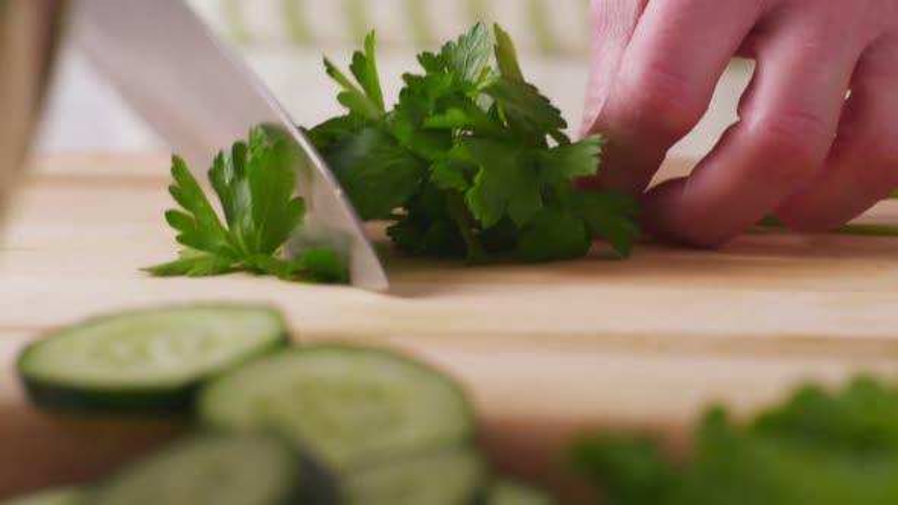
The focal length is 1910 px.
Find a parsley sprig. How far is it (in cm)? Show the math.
Pixel: (469, 158)
Edge pixels: (326, 70), (636, 235)
Size in pixels = sqrt((636 - 326)**2 + (235 - 70)**2) = 351 px
Real size ~ 8.8 cm
Distance = focal length * real size / size in pixels = 1910 * 8.8 / 351 = 47.9 cm
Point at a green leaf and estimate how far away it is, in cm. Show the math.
Pixel: (245, 213)
Edge pixels: (174, 276), (296, 160)
Size in pixels = sqrt((296 - 174)**2 + (276 - 160)**2) = 168 px
Real size ~ 4.1 cm
Distance = focal length * real size / size in pixels = 1910 * 4.1 / 168 = 46.6 cm
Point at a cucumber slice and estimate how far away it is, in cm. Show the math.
Pixel: (343, 403)
Edge pixels: (203, 391), (471, 416)
Size in pixels = sqrt((471 - 203)**2 + (416 - 391)**2) = 269 px
Real size ~ 4.7 cm
Distance = focal length * real size / size in pixels = 1910 * 4.7 / 269 = 33.4 cm
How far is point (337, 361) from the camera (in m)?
0.35
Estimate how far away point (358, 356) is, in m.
0.35
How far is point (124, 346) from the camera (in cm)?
35.8
